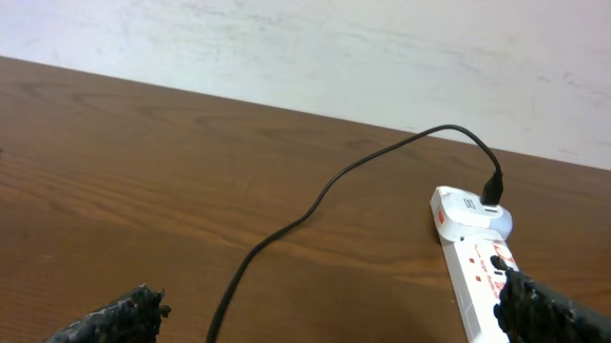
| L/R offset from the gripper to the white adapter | right: 147 mm |
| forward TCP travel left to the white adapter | 214 mm |
